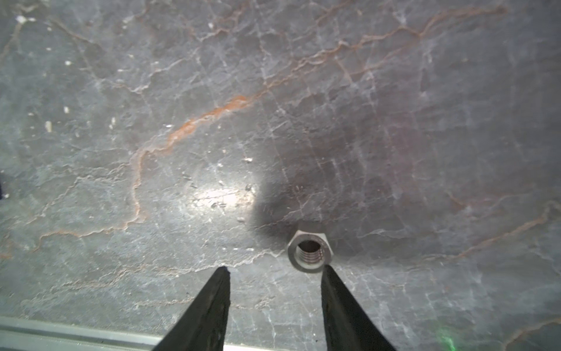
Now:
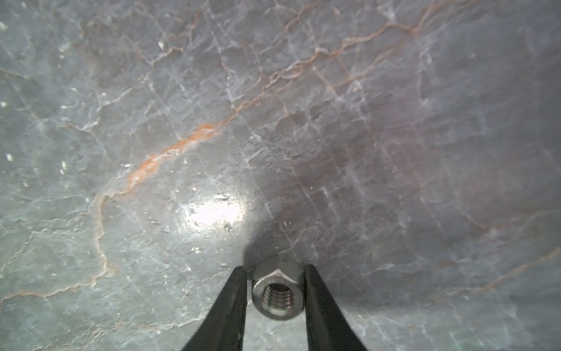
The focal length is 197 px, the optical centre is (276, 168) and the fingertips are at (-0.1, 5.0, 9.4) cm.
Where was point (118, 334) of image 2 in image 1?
[141, 274]
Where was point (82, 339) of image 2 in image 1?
[109, 277]
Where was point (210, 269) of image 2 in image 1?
[229, 222]
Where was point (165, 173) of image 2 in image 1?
[200, 135]
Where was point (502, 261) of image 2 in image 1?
[473, 234]
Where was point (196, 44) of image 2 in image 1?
[240, 28]
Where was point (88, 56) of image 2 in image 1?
[147, 29]
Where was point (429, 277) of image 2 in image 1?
[412, 243]
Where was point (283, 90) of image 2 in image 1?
[308, 74]
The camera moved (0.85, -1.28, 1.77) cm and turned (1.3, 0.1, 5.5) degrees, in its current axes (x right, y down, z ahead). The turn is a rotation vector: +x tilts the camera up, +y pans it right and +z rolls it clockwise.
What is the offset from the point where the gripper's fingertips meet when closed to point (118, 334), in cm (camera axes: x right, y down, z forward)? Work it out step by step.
Match in image 1: (141, 274)
Lens distortion: small
Corrected for the turn = (141, 274) rotated by (-1.3, -0.1, -5.5) degrees = (150, 293)
Shift in y = 293 - 334 = -41 px
Pixels from centre = 293 - 168 = 125 px
Depth = (focal length * move down - pixels from centre * move ahead) / shift = (197 * (-1.28) - 125 * 1.77) / (-41) = (-252.16 - 221.25) / (-41) = -473.41 / (-41) = 11.5 cm
Right of the camera ≈ -9.2 cm
Down from the camera ≈ 9.1 cm
From the fingertips = (right, down, depth) - fingertips = (-9.2, 9.1, 11.5) - (-0.1, 5.0, 9.4) = (-9.1, 4.1, 2.1) cm
Between the fingers? no
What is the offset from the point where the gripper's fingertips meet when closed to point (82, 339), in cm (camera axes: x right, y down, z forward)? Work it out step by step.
Match in image 1: (109, 277)
Lens distortion: small
Corrected for the turn = (109, 277) rotated by (-1.3, -0.1, -5.5) degrees = (118, 299)
Shift in y = 299 - 339 = -40 px
Pixels from centre = 299 - 168 = 131 px
Depth = (focal length * move down - pixels from centre * move ahead) / shift = (197 * (-1.28) - 131 * 1.77) / (-40) = (-252.16 - 231.87) / (-40) = -484.03 / (-40) = 12.1 cm
Right of the camera ≈ -11.9 cm
Down from the camera ≈ 9.9 cm
From the fingertips = (right, down, depth) - fingertips = (-11.9, 9.9, 12.1) - (-0.1, 5.0, 9.4) = (-11.8, 4.9, 2.7) cm
Between the fingers? no
